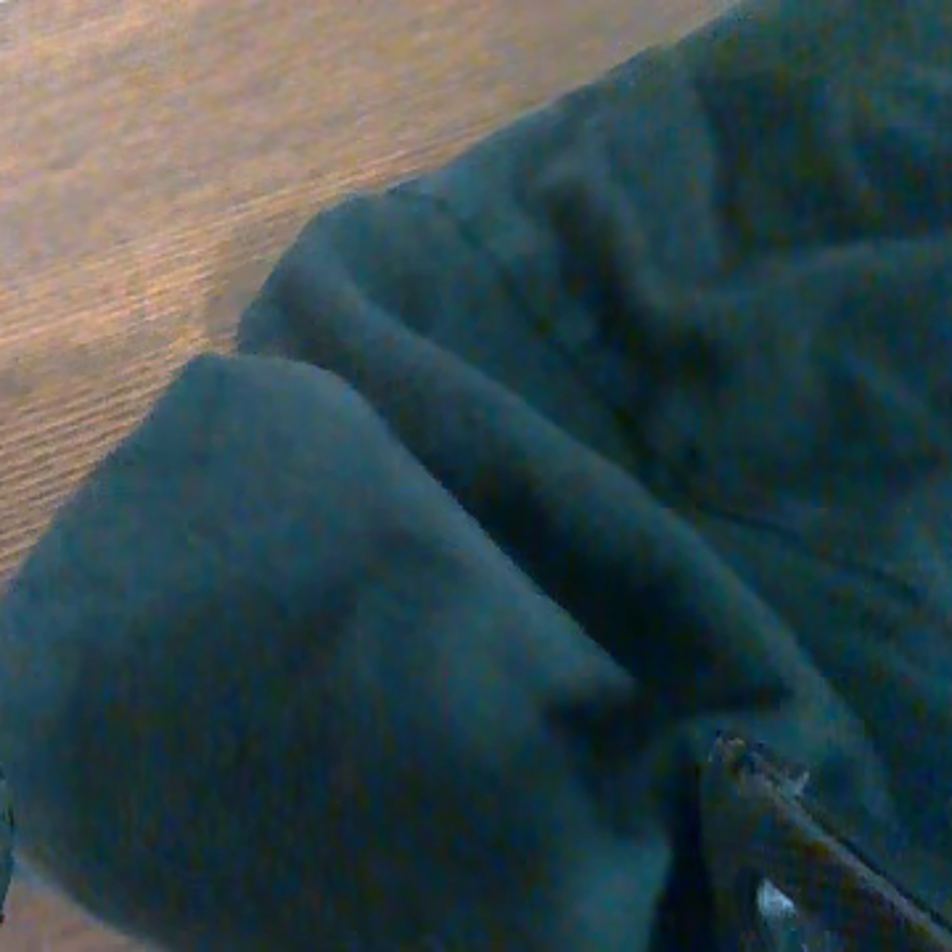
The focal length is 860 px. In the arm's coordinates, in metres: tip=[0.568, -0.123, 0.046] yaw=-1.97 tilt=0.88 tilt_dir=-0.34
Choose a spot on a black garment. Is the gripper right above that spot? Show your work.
Black garment: pixel (688, 440)
Where the gripper would land: (371, 804)
Error right in the image ≈ 0.057 m
Error up in the image ≈ 0.062 m
Image right, in the arm's axes = (cos(yaw), sin(yaw)) = (cos(-1.97), sin(-1.97)) = (-0.389, -0.921)
Image up, in the arm's axes = (-sin(yaw), cos(yaw)) = (0.921, -0.389)
Move = error right × image right + error up × image up = 0.057 × (-0.389, -0.921) + 0.062 × (0.921, -0.389) = (0.035, -0.077) m
Goal = tip + move = (0.568, -0.123) + (0.035, -0.077) = (0.603, -0.200) m
Length of the move = √(0.035² + (-0.077)²) = 0.085 m
Lined up (within 0.02 m)? 0.085 ≥ 0.02, so no
